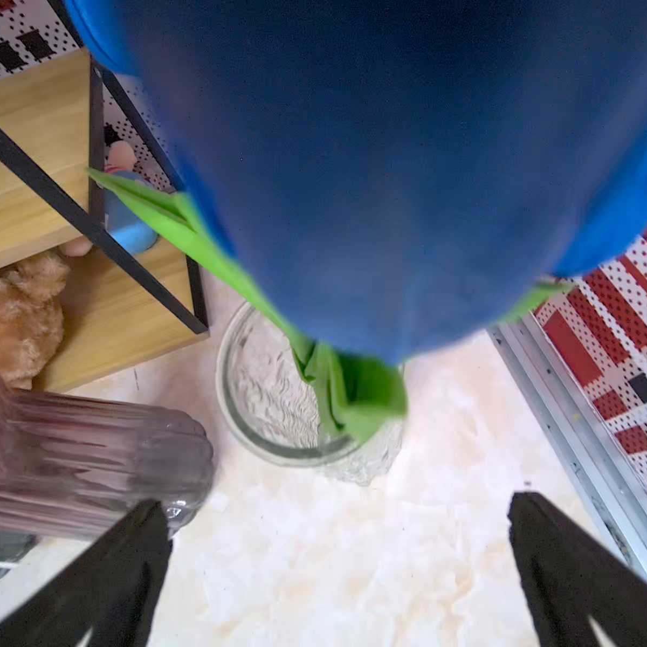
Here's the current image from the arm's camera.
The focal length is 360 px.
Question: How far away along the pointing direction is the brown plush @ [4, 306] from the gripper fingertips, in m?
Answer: 0.221 m

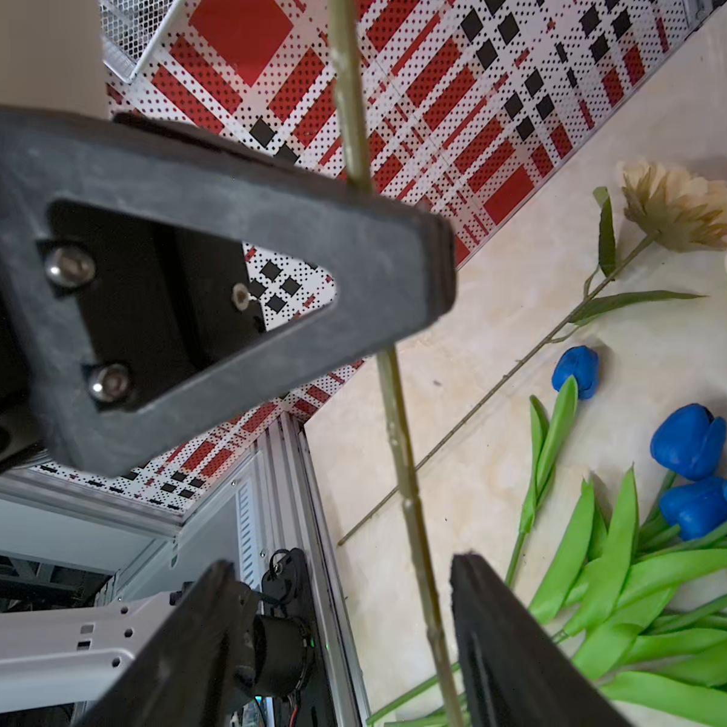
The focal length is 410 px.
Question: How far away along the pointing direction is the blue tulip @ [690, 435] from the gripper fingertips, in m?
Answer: 0.151 m

